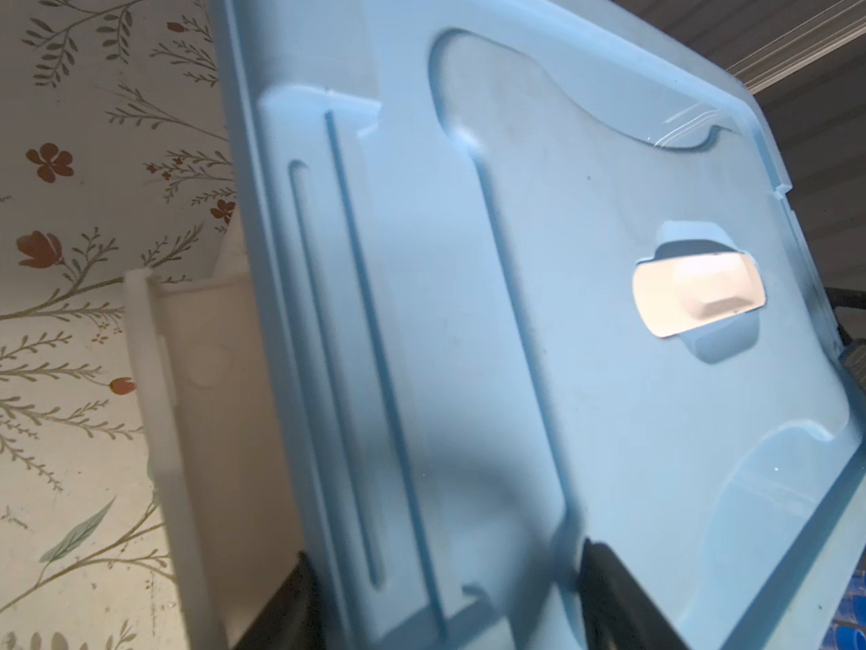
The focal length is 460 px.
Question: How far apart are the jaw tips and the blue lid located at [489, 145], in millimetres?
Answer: 97 millimetres

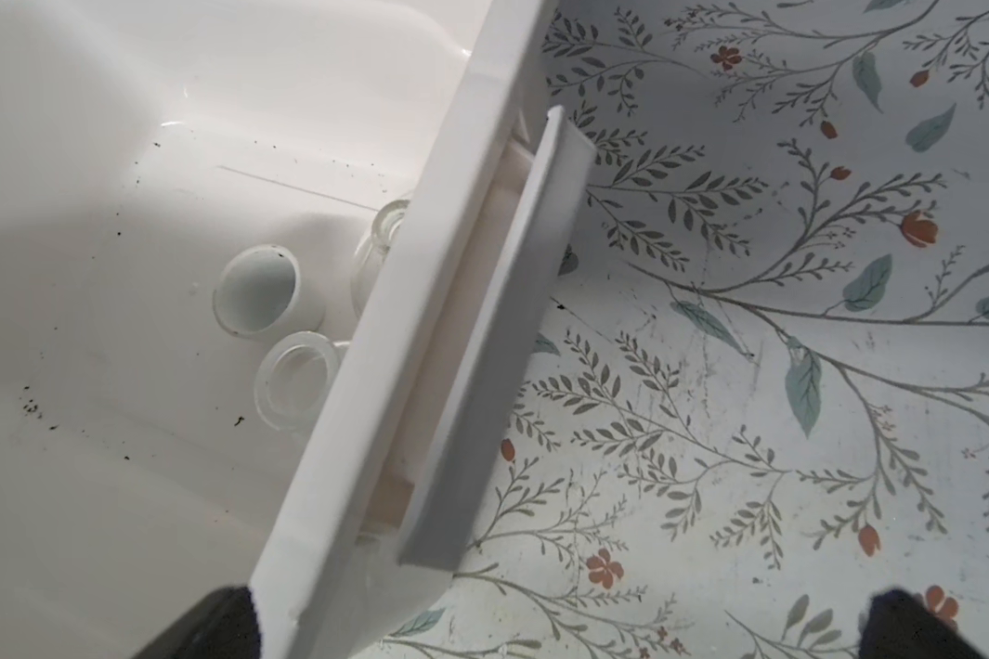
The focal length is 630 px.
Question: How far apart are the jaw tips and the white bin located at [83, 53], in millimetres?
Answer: 382 millimetres

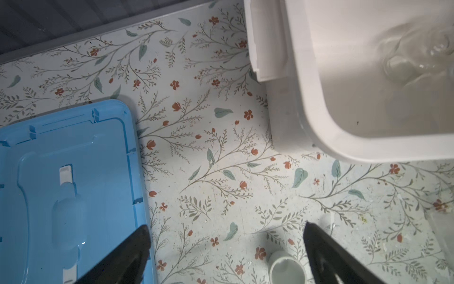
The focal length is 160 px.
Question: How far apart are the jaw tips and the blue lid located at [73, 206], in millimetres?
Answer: 286 millimetres

